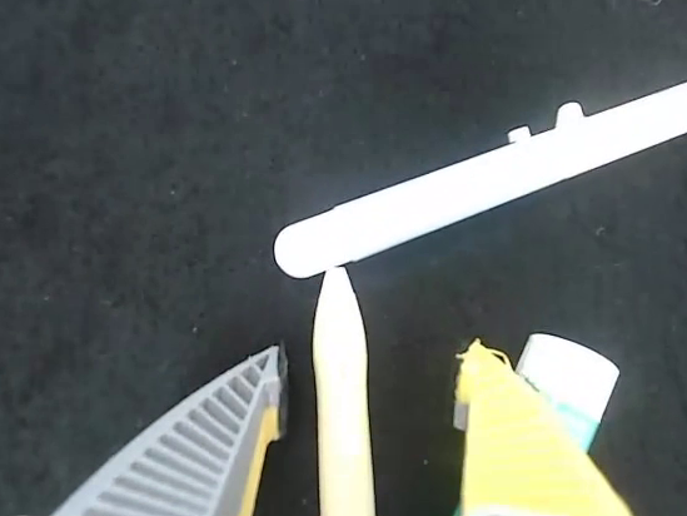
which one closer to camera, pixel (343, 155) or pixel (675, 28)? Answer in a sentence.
Of pixel (343, 155) and pixel (675, 28), nearest the camera position is pixel (343, 155).
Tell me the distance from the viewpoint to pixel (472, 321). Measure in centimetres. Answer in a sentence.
The camera sees pixel (472, 321) at a depth of 14.9 centimetres.
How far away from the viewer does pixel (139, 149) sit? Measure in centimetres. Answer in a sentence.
Pixel (139, 149) lies at roughly 12.3 centimetres from the camera.
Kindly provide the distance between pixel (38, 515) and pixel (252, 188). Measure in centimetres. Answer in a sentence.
Measured point to point, pixel (38, 515) and pixel (252, 188) are 8.3 centimetres apart.
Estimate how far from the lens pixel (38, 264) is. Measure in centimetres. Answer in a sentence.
The range from the camera to pixel (38, 264) is 11.9 centimetres.
